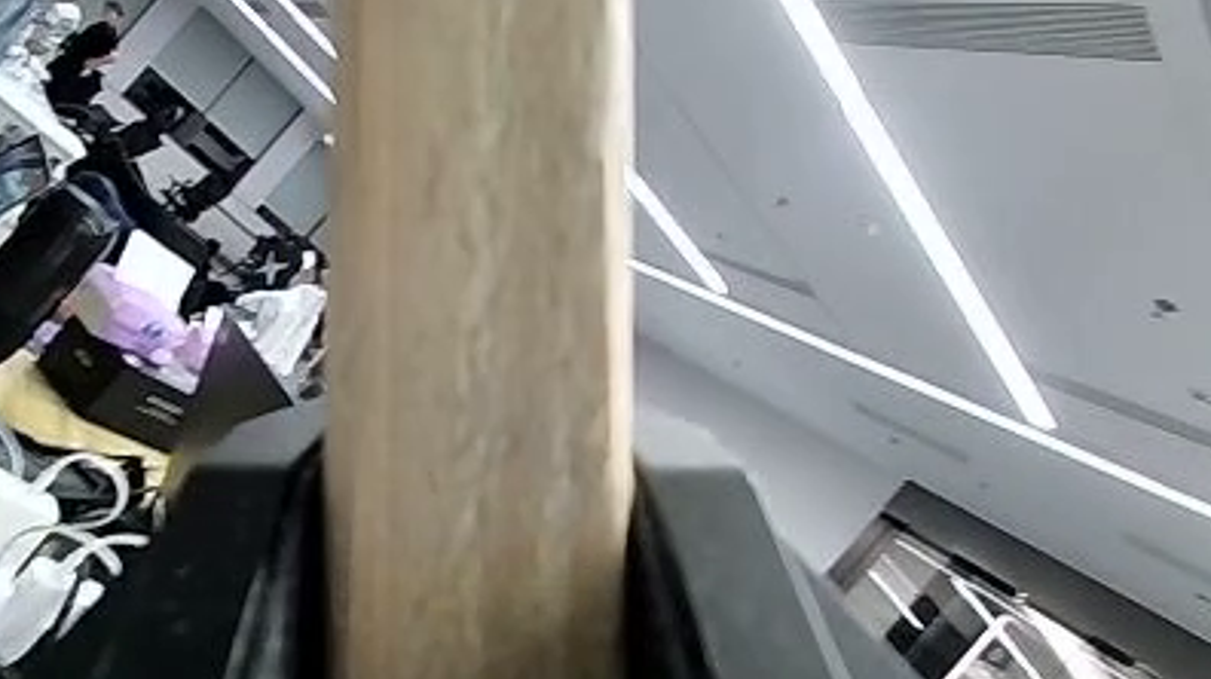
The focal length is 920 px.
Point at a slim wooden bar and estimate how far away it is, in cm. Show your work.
Pixel: (481, 325)
Endpoints: (334, 391), (631, 391)
Apparent size = 631 - 334 = 297 px
True size ≈ 2.3 cm
Distance = focal length * true size / apparent size = 920 * 2.3 / 297 = 7.1 cm
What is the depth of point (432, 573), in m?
0.067
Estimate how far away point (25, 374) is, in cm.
109.8
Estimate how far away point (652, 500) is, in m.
0.071
